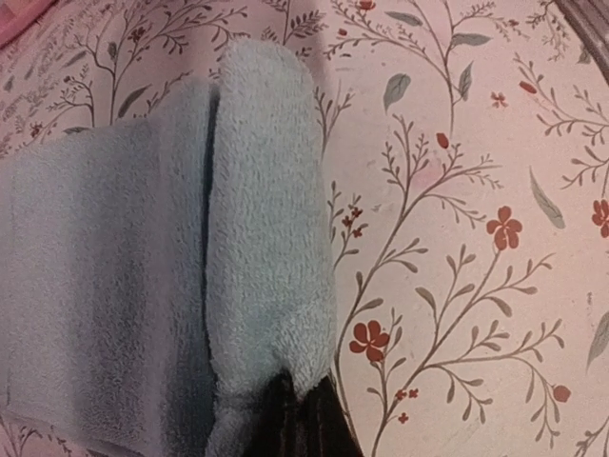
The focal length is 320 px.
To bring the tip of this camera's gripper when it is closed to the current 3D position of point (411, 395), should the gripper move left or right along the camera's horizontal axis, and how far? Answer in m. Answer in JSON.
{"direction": "right", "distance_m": 0.041}

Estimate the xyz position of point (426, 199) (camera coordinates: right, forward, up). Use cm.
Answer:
(5.2, 12.8, 1.0)

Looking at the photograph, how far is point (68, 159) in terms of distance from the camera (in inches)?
5.85

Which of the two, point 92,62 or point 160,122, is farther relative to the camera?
point 92,62

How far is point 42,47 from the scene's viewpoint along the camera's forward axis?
227 mm

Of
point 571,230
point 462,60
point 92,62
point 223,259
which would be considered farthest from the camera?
point 92,62

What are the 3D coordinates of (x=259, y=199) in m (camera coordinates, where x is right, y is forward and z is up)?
(-0.013, 0.096, 0.007)

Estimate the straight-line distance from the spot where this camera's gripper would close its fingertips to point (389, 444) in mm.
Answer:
47

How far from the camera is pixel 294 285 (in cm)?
9.4

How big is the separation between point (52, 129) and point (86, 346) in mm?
157

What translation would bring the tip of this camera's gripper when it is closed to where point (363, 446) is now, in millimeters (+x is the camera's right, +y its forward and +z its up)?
(23, 9, -33)

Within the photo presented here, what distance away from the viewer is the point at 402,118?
14.1 cm

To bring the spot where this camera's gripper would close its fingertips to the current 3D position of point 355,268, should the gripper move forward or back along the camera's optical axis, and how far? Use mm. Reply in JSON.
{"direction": "forward", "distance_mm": 30}

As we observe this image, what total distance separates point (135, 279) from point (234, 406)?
0.237 ft

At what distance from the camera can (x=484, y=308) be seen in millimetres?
111

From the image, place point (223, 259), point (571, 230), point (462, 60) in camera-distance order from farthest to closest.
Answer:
point (462, 60)
point (571, 230)
point (223, 259)

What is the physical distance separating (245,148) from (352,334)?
3.03 inches

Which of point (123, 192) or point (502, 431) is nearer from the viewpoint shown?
point (502, 431)

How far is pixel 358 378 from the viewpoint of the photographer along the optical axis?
11.1 centimetres

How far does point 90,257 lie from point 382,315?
135 millimetres

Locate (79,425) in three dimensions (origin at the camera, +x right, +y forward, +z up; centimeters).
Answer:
(-10.9, 11.2, -9.9)

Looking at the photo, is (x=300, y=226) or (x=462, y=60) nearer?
(x=300, y=226)

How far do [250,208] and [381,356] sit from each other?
72 mm

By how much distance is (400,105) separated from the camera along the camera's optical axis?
0.470ft

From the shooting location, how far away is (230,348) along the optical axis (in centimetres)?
8.7

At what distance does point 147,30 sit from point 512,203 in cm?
25.6

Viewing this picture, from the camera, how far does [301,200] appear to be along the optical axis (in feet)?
0.331
